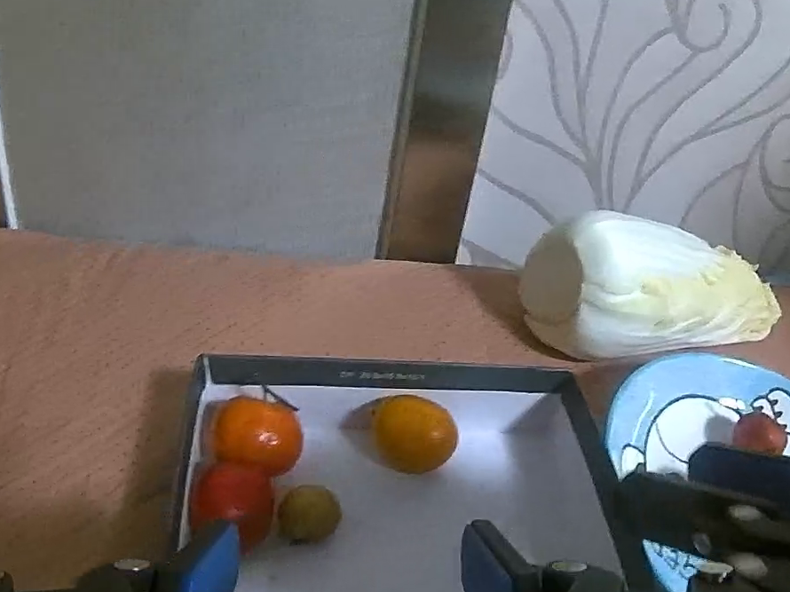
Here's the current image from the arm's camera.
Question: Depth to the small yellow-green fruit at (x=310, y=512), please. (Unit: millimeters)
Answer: 247 millimeters

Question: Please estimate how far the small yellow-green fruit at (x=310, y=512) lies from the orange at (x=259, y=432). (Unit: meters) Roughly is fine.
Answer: 0.04 meters

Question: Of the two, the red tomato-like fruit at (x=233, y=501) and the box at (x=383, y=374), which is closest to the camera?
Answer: the red tomato-like fruit

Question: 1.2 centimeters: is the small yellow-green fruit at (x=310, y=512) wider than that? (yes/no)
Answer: yes

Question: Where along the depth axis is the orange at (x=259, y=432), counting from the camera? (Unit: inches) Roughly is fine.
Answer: 10 inches

